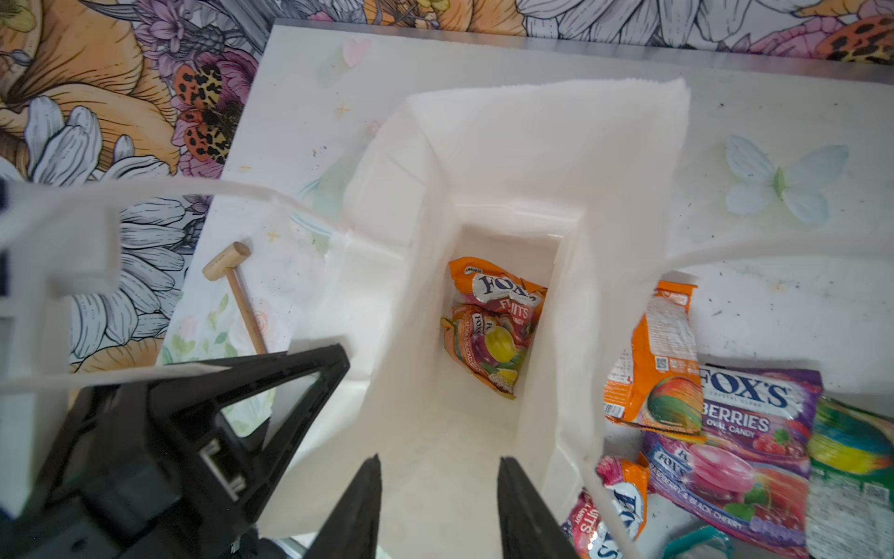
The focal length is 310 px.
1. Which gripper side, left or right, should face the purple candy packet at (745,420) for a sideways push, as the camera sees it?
Right
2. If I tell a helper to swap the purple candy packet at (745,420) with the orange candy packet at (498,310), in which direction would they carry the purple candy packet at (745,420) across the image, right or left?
Left
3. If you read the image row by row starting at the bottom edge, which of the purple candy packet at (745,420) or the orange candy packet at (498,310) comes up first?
The purple candy packet
